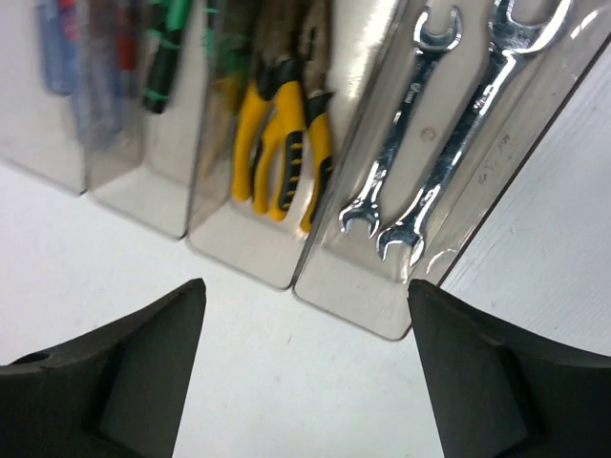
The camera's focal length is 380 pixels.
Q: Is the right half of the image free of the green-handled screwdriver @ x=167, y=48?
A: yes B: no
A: A
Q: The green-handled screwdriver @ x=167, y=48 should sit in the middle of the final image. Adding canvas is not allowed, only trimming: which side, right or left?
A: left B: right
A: B
